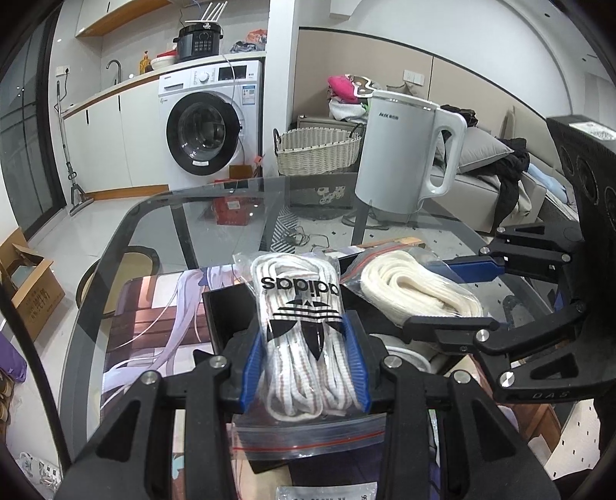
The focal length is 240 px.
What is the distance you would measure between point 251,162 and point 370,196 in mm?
982

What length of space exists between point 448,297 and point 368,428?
92 millimetres

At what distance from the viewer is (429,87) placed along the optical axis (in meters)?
1.311

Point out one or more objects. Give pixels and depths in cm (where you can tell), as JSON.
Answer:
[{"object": "anime-print mat", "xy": [154, 331], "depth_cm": 19.5}, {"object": "cream rope bag", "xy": [416, 289]}, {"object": "white kettle", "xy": [404, 154], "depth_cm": 36.1}, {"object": "black box", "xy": [220, 315]}]

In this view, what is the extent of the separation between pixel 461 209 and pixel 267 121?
3.935ft

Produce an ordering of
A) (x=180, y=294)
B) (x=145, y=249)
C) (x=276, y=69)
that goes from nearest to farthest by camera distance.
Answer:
(x=180, y=294) < (x=145, y=249) < (x=276, y=69)

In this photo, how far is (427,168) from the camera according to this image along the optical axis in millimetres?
379

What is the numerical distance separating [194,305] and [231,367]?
17.7 cm

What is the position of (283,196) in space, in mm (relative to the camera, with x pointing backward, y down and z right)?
(-456, -117, -45)

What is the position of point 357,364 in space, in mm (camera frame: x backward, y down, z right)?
(-85, 43, 20)

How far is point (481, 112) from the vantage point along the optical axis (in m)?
1.343

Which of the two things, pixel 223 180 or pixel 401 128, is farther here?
pixel 223 180

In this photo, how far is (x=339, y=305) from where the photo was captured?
0.399 ft

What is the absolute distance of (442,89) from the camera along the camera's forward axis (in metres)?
1.299

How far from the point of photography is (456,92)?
129.0 cm

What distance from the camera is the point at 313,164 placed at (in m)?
1.000

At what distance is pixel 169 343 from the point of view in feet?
0.616

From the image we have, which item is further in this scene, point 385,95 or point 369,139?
point 369,139
